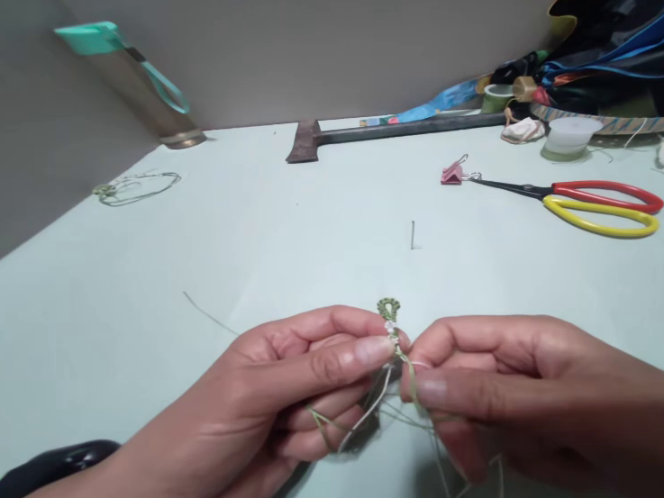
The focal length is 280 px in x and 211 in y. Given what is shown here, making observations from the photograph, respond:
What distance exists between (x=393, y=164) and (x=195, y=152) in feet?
1.020

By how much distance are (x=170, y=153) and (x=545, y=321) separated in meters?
0.547

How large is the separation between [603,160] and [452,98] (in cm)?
23.0

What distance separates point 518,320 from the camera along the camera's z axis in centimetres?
11.1

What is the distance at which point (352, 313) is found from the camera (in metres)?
0.142

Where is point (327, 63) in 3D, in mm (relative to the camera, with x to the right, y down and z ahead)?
(-4, -553, 636)

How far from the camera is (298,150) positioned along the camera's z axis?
1.262 feet

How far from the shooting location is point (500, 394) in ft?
0.295

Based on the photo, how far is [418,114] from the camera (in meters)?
0.398

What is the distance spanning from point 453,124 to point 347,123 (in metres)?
0.169

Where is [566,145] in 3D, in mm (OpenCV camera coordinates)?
(246, -145, 251)

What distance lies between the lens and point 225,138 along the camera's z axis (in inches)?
19.34

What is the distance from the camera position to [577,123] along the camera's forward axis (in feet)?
0.789

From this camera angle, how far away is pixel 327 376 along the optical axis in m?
0.116

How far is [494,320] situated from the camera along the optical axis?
116mm

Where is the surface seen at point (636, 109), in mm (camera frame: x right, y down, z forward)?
(328, -202, 242)
